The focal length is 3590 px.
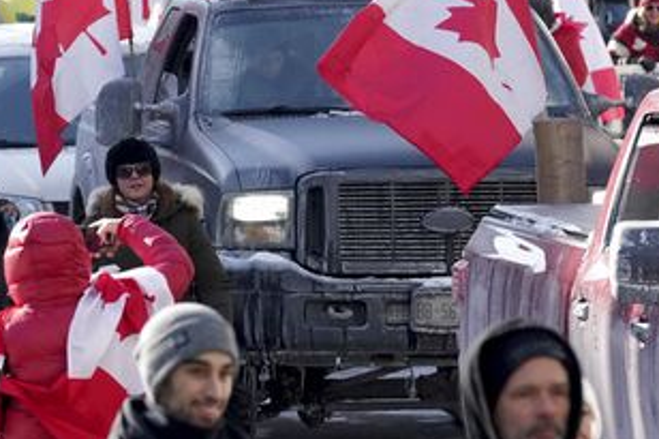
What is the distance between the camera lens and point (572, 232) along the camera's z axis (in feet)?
36.4

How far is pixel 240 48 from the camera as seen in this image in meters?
15.2

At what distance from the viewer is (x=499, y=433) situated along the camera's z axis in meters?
5.55

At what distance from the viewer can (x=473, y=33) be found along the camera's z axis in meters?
13.2

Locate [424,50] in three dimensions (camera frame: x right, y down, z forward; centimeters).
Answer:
(35, -62, 1313)

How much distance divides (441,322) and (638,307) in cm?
370

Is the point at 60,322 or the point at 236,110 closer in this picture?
the point at 60,322

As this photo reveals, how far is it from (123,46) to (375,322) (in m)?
3.40

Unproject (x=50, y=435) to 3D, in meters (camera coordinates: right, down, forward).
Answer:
(-0.65, 0.51, 8.41)

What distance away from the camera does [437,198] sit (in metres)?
14.1

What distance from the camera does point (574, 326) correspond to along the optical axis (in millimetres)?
10701

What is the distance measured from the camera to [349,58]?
42.5ft

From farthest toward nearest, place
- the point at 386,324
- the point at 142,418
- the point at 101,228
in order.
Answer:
the point at 386,324, the point at 101,228, the point at 142,418

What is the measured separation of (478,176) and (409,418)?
2638 millimetres

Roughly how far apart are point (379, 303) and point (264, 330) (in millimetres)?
459

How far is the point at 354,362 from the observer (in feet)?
45.2

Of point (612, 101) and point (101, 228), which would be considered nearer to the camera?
point (101, 228)

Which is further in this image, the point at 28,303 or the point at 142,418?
the point at 28,303

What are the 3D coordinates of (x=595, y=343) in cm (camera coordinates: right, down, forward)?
(78, 36, 1052)

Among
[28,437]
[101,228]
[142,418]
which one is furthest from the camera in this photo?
[101,228]

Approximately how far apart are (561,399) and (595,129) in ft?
30.5

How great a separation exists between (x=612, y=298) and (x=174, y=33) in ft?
18.6

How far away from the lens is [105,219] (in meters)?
11.0
